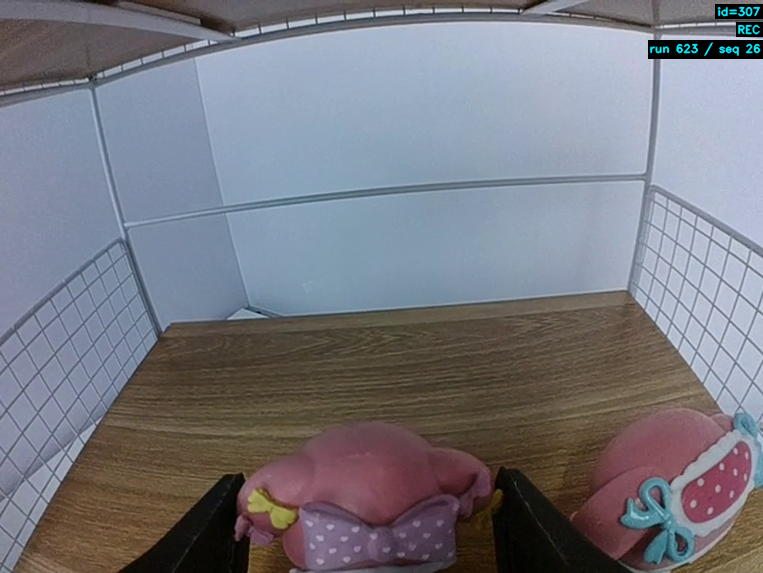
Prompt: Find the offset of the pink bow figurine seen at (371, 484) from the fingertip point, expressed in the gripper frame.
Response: Right by 0 mm, up by 23 mm, back by 13 mm

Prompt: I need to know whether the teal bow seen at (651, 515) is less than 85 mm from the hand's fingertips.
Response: Yes

